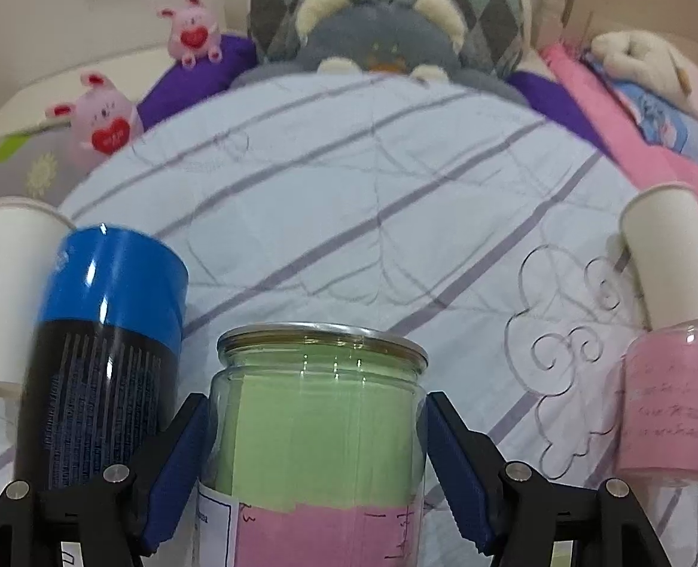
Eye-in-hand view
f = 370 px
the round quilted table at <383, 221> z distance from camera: 209 mm
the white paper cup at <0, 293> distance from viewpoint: 107 mm
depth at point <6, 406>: 127 mm
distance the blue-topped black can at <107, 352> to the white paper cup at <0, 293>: 75 mm
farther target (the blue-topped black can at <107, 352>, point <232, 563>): The blue-topped black can at <107, 352>
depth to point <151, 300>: 124 mm
